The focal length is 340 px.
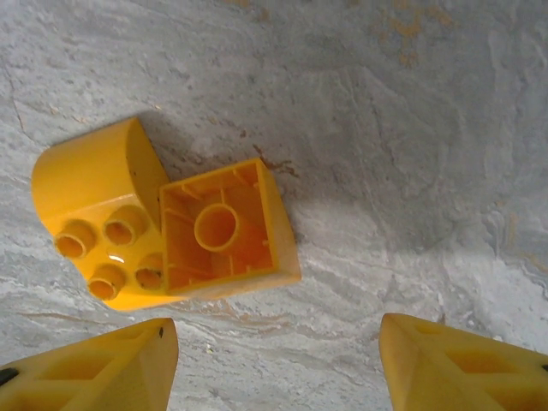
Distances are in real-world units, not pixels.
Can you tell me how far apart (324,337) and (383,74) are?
0.10m

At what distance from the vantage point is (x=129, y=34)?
0.09m

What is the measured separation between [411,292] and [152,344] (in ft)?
0.30

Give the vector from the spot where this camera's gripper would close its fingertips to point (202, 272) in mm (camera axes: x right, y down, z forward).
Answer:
(-22, -16, 5)

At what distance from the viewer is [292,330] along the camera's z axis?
136mm

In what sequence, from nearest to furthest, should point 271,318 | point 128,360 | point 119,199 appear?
point 128,360
point 119,199
point 271,318

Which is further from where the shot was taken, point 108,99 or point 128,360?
point 108,99

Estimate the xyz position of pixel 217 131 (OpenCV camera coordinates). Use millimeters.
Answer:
(-17, -22, 97)

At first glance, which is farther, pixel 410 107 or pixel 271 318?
pixel 271 318

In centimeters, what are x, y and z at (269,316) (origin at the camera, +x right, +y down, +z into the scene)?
(-0.2, 4.4, 13.3)

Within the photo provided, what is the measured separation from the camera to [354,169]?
0.329 feet

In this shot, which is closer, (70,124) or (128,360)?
(128,360)

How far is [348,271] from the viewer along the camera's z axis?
0.12 metres

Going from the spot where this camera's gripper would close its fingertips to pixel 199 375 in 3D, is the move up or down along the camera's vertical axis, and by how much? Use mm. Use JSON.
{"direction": "down", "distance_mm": 44}

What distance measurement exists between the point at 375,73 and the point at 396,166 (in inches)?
1.09

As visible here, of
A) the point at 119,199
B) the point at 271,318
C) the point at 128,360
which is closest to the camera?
the point at 128,360

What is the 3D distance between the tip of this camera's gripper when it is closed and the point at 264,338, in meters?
0.05

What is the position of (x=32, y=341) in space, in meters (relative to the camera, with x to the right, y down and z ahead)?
(-0.109, 0.061, 0.149)

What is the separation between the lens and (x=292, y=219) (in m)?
0.11

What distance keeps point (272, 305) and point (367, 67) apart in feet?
0.29

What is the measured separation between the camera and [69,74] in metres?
0.09

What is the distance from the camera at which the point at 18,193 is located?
0.11 m

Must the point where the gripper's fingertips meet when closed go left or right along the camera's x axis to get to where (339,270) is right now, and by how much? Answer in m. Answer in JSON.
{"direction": "right", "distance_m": 0.022}

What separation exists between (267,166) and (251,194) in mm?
11

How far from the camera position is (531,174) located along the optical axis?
0.10m

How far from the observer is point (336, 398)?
0.16m
